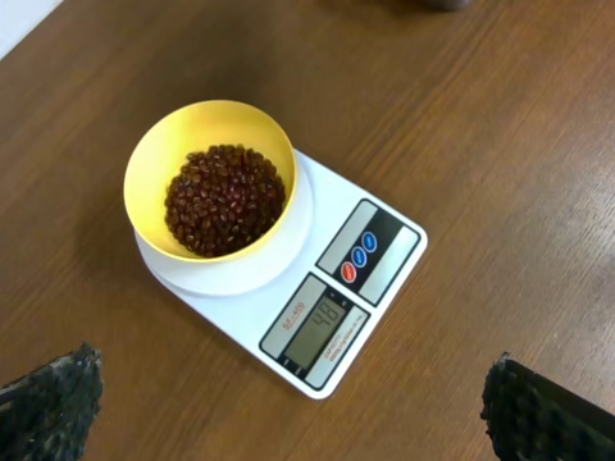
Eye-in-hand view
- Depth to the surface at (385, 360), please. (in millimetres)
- 313 mm
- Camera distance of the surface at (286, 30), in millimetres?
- 424 mm
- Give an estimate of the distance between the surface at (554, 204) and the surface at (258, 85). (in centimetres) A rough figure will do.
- 28 cm
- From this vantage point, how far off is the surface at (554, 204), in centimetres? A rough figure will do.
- 34 cm
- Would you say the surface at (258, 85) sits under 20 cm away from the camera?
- Nope
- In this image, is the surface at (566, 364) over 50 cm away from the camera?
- Nope
